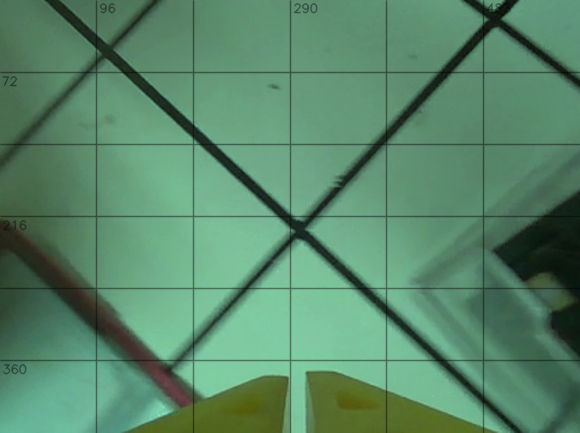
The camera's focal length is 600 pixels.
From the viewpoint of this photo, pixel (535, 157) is 19.6 cm away.
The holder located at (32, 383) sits 19.8 cm from the camera.
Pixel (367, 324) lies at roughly 19.6 cm from the camera.
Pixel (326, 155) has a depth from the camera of 20.5 cm.
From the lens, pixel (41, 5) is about 22.5 cm away.
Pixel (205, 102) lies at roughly 21.2 cm from the camera.
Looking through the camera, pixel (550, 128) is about 19.7 cm away.
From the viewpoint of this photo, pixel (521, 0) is 20.3 cm away.
